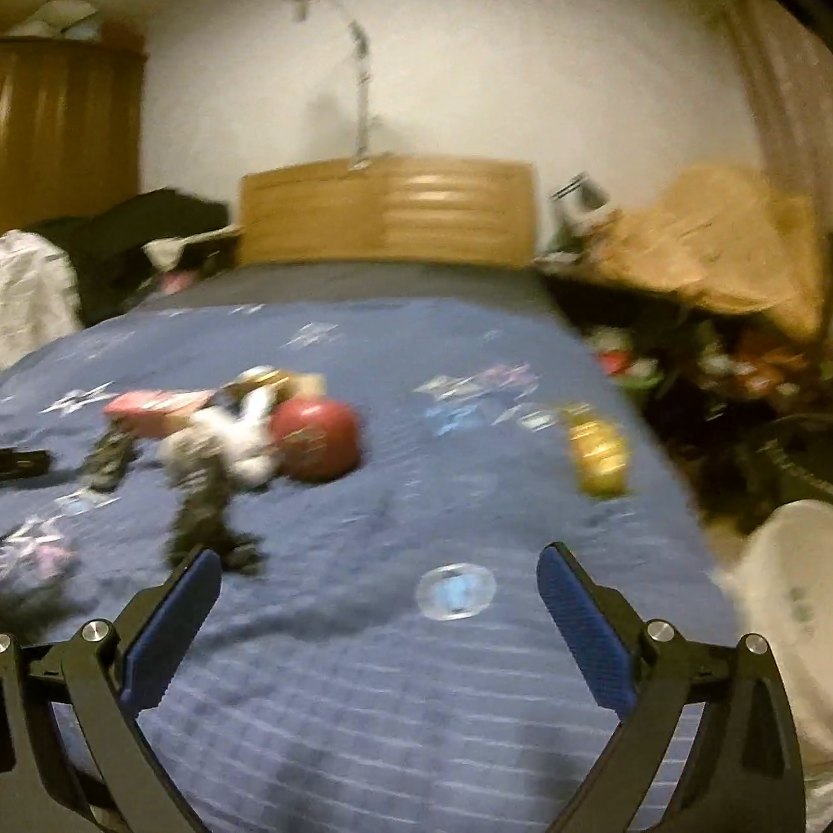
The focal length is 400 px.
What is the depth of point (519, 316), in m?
0.844
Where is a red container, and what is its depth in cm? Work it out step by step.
Pixel: (313, 436)
Edge pixels: (272, 441), (361, 437)
Apparent span = sqrt((361 - 272)**2 + (441 - 437)**2) = 89 px
True span ~ 7.6 cm
Distance from the camera = focal length * true span / apparent span = 400 * 7.6 / 89 = 34.2 cm
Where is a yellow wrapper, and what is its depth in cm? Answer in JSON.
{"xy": [600, 453], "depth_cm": 29.4}
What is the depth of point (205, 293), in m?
1.352
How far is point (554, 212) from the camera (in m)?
1.550
